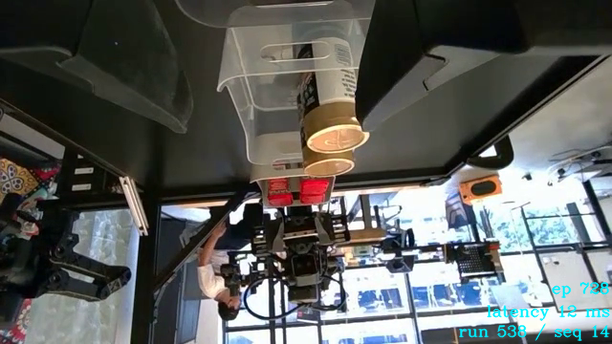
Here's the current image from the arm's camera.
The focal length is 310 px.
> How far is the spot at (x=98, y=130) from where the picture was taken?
41.1cm
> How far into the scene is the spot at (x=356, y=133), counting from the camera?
28.7cm
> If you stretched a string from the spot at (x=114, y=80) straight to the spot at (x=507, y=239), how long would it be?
401.6cm
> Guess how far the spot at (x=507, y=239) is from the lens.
330.8cm
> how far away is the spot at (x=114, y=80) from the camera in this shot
6.8cm
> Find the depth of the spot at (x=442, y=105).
42.7cm
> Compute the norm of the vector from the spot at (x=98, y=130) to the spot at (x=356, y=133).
34.6cm
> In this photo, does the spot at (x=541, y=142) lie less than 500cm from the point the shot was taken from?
yes
